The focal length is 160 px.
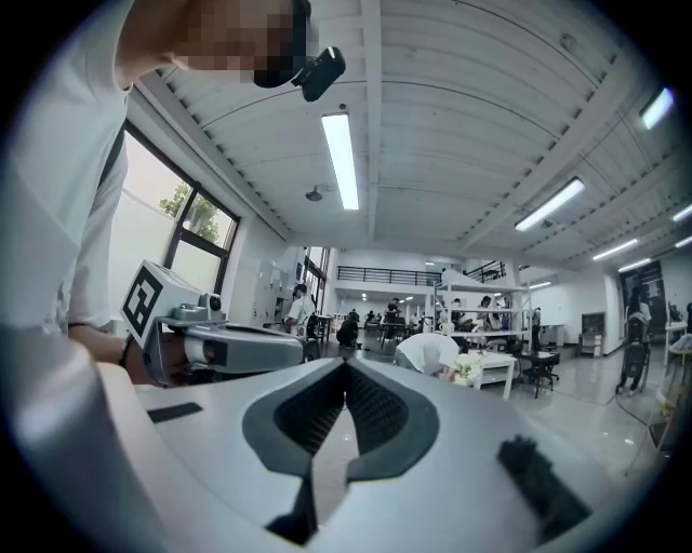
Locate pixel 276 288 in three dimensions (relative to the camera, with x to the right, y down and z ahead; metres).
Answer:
(-1.190, 0.191, 2.629)

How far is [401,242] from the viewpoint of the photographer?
3.256 m

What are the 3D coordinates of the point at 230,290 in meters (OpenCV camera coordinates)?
(-1.748, 0.187, 2.164)

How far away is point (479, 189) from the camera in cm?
167.2

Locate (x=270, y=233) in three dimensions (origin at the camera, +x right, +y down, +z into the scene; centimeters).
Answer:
(-151.8, -87.8, 304.1)

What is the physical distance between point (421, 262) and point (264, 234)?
15.285 feet

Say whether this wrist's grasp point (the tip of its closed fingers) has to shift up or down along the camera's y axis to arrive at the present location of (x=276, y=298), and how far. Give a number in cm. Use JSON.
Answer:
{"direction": "down", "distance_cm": 30.6}

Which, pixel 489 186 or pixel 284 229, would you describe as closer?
pixel 489 186

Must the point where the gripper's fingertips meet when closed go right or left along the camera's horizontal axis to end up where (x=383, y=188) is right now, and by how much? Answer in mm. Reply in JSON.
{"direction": "right", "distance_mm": 506}

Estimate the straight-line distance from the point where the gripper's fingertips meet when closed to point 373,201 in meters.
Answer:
2.268

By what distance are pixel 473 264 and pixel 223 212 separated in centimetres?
794.7

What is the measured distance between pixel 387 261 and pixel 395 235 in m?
2.090

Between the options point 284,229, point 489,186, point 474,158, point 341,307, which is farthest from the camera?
point 341,307

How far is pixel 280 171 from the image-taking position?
6.114 ft

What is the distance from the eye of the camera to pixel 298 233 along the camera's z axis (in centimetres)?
359.3

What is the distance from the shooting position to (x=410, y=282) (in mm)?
5176

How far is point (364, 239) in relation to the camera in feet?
10.911

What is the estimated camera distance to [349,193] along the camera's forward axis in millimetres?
1734

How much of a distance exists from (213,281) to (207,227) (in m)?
0.839

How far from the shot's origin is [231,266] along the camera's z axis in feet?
7.416

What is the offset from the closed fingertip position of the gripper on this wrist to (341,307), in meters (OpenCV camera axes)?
(-0.186, 0.962, 5.402)

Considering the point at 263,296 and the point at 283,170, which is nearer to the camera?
the point at 283,170

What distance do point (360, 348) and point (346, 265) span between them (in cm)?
267.3

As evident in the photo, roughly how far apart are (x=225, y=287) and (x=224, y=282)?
9.7 centimetres

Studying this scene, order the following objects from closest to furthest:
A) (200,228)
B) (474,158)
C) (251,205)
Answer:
(474,158)
(200,228)
(251,205)

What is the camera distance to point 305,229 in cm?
343.8

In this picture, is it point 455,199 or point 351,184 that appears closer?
point 351,184
